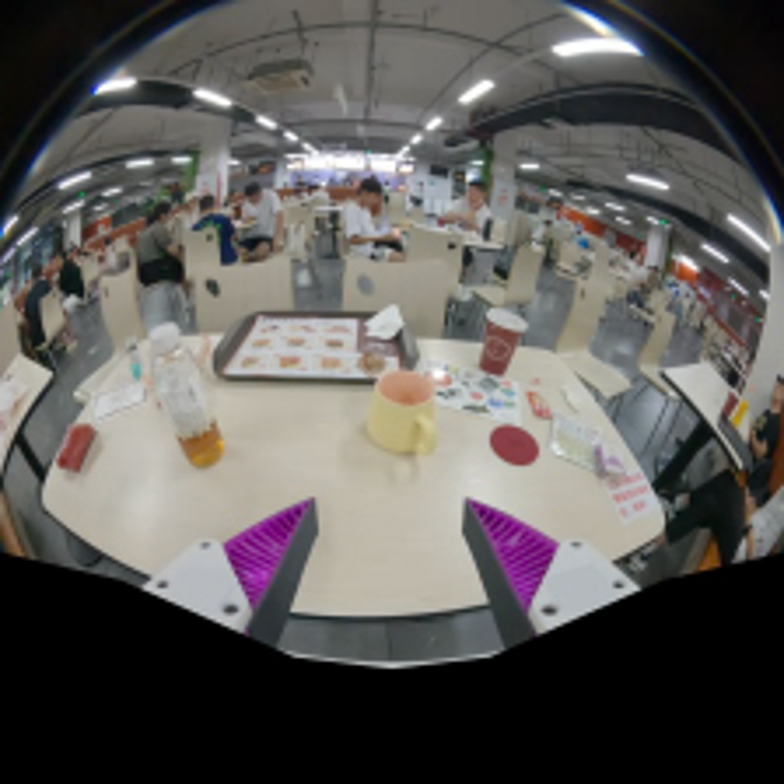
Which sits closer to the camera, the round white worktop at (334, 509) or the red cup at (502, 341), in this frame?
the round white worktop
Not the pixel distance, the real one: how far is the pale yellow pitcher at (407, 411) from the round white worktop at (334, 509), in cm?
about 15.9 centimeters
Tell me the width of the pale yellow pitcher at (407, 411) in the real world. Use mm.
about 88 millimeters
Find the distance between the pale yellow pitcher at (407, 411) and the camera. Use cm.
about 40.1 centimeters
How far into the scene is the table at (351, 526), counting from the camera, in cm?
about 34.5 centimeters
